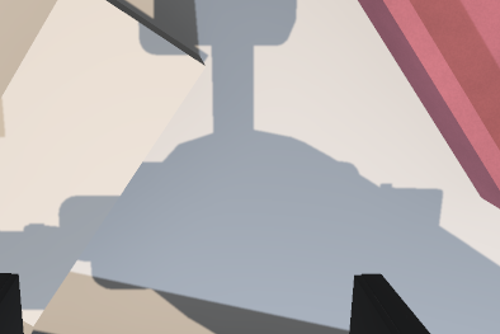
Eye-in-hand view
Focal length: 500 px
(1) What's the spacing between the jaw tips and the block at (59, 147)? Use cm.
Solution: 6cm.
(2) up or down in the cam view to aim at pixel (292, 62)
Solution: Up.
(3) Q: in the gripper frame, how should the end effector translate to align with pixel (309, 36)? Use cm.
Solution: Right 4cm; up 7cm.
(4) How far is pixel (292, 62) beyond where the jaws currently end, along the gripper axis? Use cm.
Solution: 7cm.
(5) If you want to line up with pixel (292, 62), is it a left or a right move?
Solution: Right.
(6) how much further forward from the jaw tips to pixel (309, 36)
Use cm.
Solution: 7cm.
